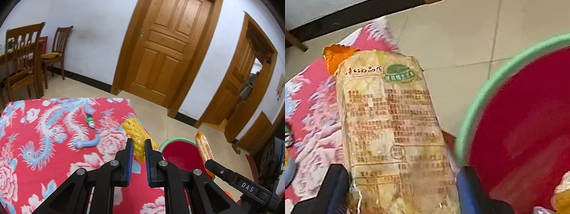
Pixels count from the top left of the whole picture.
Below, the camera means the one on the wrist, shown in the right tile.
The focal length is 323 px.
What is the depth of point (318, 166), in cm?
33.8
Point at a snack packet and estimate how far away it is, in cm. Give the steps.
Location: (392, 143)
Edges: (343, 155), (445, 144)
Apparent size = √((445 - 343)² + (155 - 144)²) = 103 px
True size ≈ 3.9 cm
Depth = focal length · true size / apparent size = 323 · 3.9 / 103 = 12.2 cm
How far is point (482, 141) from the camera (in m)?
0.313
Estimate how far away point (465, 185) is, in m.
0.101
